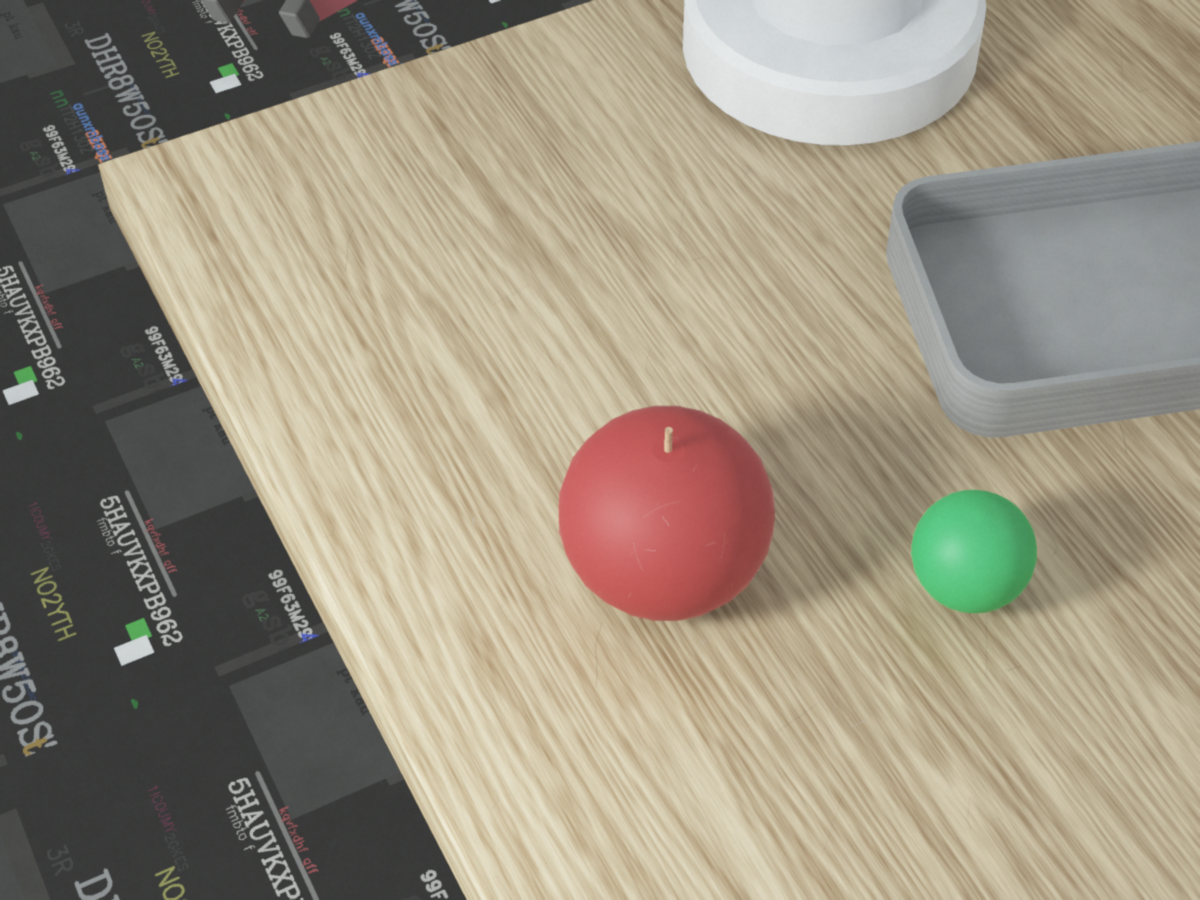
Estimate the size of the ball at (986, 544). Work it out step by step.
Actual size ≈ 4.2 cm
Endpoints: (918, 579), (1029, 523)
Size in the image = sqrt((1029 - 918)^2 + (579 - 523)^2) = 124 px
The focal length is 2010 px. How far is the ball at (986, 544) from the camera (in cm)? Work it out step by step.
Distance = focal length * actual size / size in the image = 2010 * 4.2 / 124 = 68.1 cm
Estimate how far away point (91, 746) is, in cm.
171.4
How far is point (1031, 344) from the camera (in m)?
0.78
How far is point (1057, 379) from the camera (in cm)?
73.9
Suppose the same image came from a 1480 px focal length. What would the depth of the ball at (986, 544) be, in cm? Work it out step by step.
Distance = focal length * actual size / size in the image = 1480 * 4.2 / 124 = 50.1 cm
